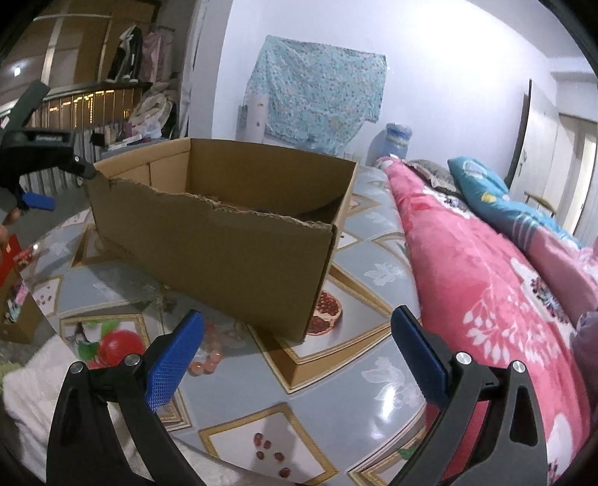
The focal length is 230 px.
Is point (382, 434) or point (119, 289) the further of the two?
point (119, 289)

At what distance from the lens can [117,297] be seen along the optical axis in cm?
18.0

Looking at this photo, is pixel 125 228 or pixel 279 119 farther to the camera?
pixel 279 119

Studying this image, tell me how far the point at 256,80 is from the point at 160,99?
983 mm

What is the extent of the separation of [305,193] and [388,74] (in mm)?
2171

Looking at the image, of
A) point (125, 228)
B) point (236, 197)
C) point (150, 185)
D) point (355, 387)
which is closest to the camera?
point (355, 387)

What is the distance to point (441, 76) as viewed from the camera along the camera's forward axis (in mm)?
1502

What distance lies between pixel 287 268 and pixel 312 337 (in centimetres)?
8.4

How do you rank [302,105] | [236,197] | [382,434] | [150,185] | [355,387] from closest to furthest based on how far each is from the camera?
[382,434] → [355,387] → [150,185] → [236,197] → [302,105]

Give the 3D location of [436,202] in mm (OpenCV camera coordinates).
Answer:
(344, -102, 504)

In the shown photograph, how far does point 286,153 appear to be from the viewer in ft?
1.112

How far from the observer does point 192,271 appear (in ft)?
0.590

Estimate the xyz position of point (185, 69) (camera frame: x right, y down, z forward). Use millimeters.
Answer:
(-985, -1522, 1421)

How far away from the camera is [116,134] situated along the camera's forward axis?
1268 millimetres

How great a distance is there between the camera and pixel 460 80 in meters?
1.456

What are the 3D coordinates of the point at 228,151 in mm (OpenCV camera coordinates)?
(-121, -158, 365)

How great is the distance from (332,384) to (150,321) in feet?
0.541

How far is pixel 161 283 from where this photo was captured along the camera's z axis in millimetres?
212

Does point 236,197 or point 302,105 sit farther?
point 302,105

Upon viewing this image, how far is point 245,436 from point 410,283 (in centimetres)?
24.7

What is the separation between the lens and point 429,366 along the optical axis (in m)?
0.066

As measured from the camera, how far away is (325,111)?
6.528ft

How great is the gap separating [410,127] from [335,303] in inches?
89.11
